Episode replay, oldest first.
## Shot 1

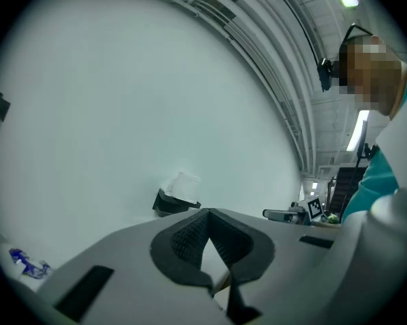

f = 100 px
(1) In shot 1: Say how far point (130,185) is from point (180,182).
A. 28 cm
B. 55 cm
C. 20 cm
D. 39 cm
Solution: C
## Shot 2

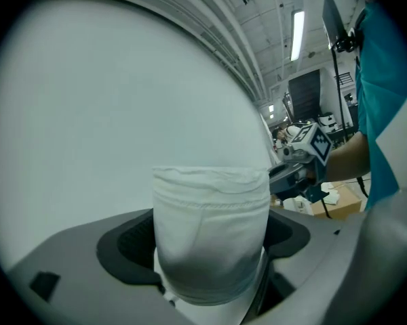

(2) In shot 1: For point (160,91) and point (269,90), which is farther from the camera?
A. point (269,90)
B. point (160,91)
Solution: A
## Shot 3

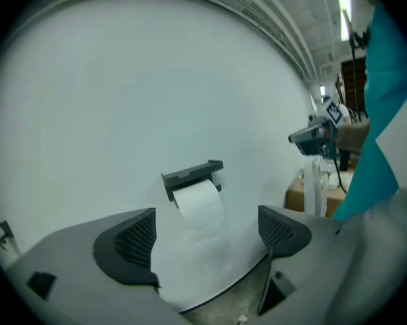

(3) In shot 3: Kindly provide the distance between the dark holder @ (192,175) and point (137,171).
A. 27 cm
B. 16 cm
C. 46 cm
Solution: B
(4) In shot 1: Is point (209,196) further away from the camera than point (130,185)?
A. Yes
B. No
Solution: A
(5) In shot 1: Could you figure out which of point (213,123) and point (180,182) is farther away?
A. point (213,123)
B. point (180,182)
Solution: A
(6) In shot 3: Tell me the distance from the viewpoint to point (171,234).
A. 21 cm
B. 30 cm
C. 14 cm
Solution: B
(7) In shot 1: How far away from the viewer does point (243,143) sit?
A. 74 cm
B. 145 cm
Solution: A
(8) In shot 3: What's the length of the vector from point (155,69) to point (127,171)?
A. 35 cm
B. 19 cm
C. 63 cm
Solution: A
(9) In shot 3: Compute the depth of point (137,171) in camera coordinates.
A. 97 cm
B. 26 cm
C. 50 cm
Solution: B
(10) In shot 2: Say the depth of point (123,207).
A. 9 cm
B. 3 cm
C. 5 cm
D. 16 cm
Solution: D
